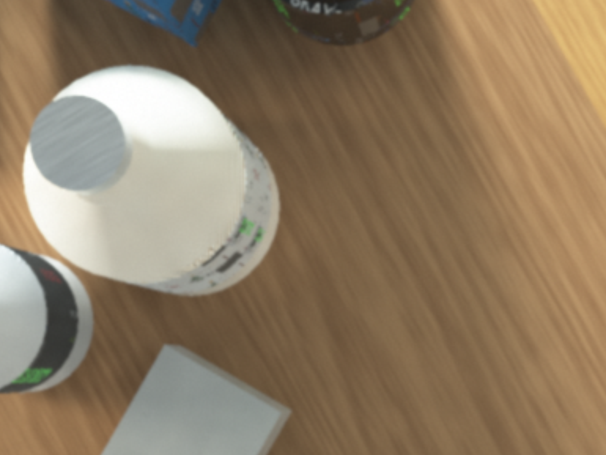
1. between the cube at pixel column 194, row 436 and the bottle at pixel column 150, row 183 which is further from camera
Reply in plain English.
For the cube at pixel column 194, row 436 versus the bottle at pixel column 150, row 183, the deeper object is the cube.
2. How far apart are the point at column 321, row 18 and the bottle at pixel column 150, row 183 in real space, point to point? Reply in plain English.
The real-world distance between the point at column 321, row 18 and the bottle at pixel column 150, row 183 is approximately 17.3 cm.
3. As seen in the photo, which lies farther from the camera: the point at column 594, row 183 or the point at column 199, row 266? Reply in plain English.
In terms of distance to the camera, between the point at column 594, row 183 and the point at column 199, row 266 the larger belongs to the point at column 594, row 183.
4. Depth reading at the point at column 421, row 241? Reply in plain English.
The point at column 421, row 241 appears at a camera distance of 106.5 cm.
